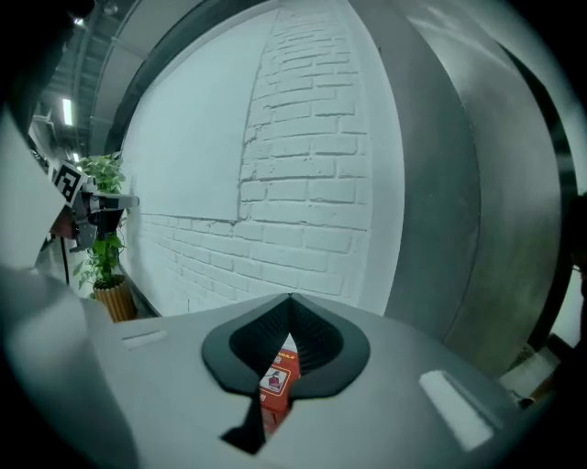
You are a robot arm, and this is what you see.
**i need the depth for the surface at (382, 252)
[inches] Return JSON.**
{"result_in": 13.1}

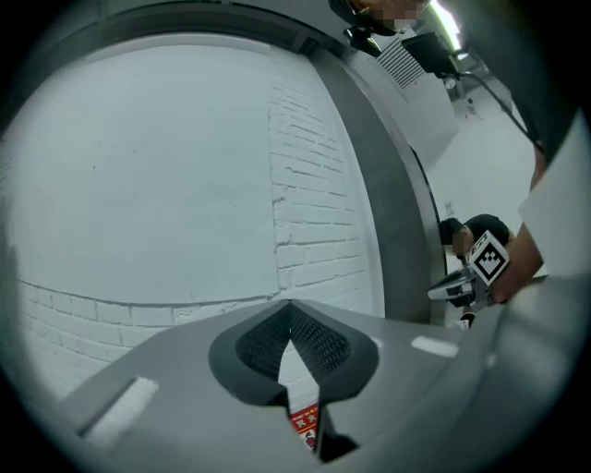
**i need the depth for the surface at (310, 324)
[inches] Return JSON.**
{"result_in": 3.2}

